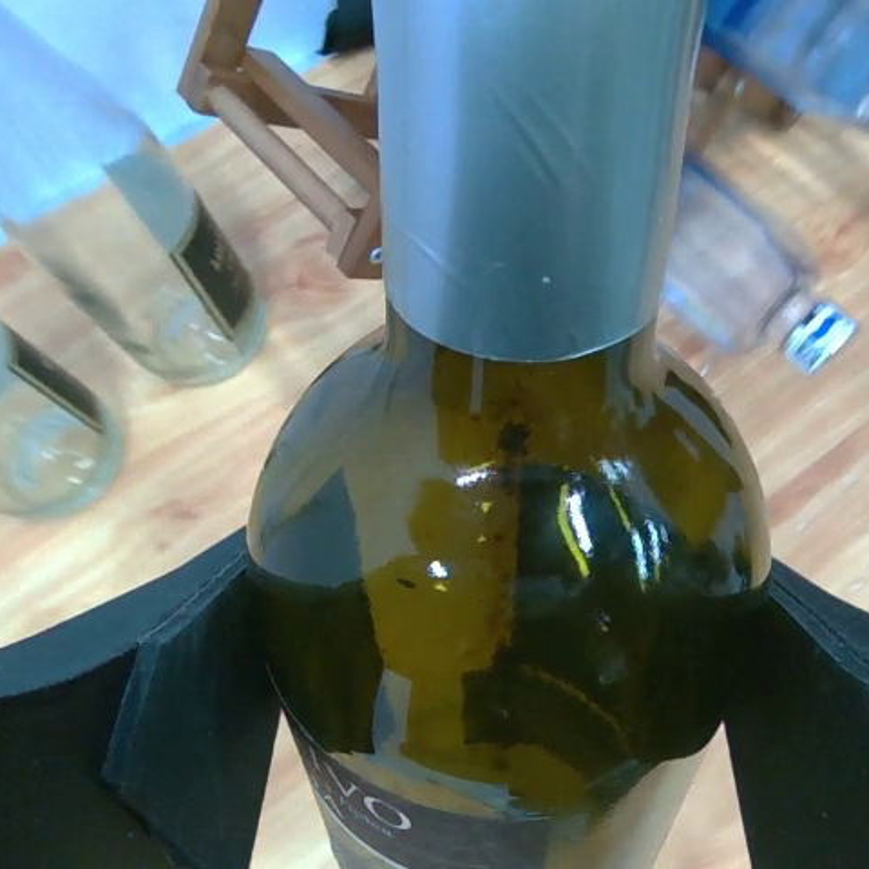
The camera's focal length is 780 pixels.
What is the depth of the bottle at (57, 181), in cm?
33.6
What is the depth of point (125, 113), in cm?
33.7
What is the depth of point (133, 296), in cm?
38.0
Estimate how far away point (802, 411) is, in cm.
43.8
